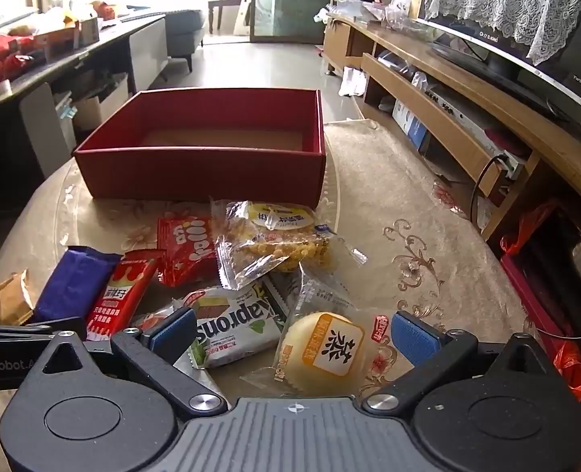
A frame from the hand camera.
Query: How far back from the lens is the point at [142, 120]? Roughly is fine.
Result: Roughly 0.40m.
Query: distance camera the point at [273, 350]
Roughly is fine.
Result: Roughly 0.21m.
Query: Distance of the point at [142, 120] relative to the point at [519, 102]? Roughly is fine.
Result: Roughly 0.72m.
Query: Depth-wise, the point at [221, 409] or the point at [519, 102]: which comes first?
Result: The point at [221, 409].
